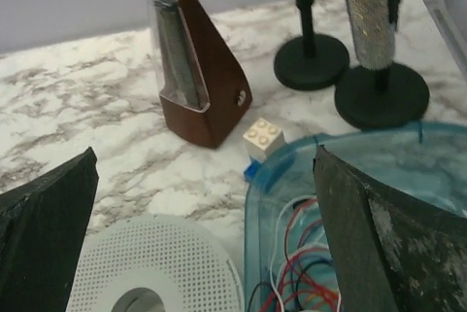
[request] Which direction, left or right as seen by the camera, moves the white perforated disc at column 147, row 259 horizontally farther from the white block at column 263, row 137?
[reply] left
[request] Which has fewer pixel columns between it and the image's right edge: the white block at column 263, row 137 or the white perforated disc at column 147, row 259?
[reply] the white block
